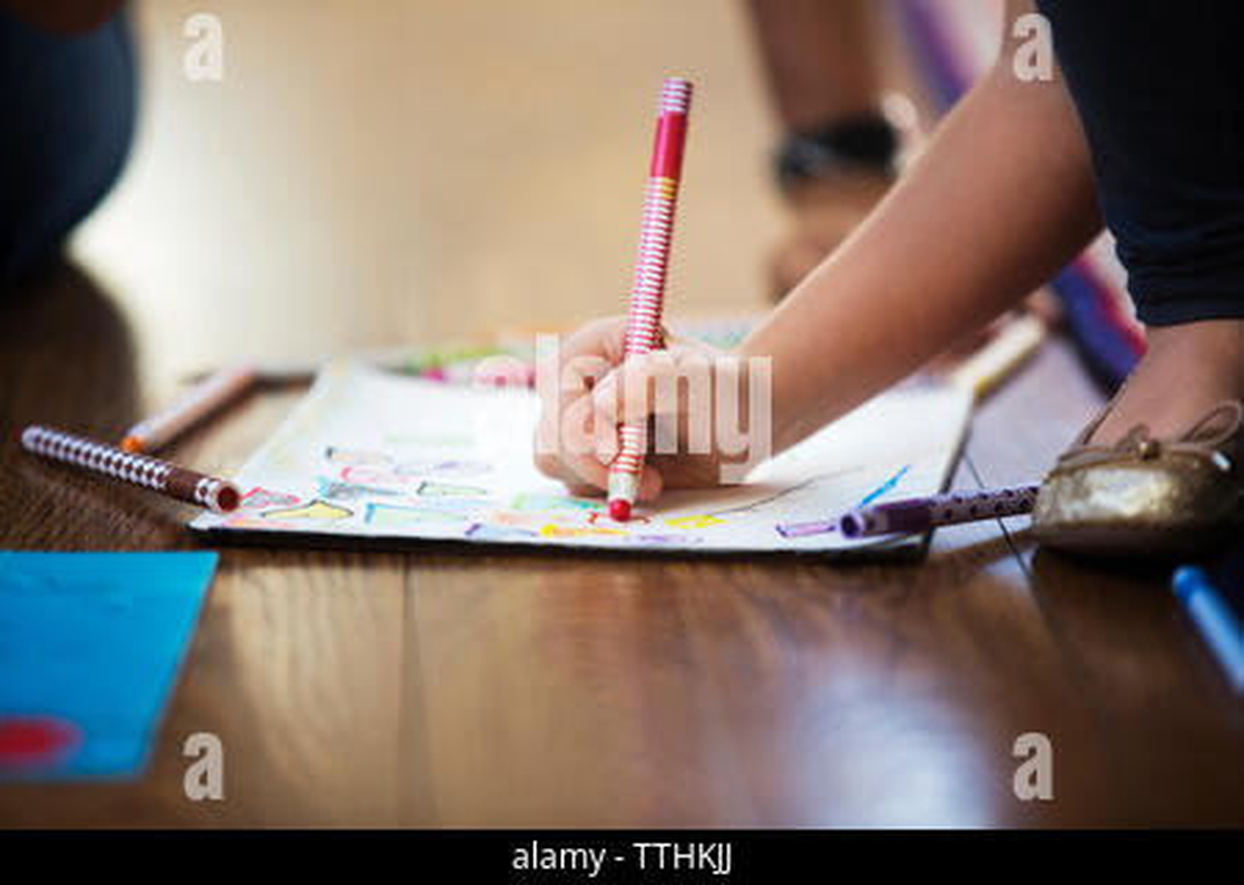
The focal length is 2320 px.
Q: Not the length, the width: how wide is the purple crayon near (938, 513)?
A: 1.0 centimetres.
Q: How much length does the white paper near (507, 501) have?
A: 28.6 centimetres.
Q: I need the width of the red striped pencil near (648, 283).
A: 1.1 centimetres.
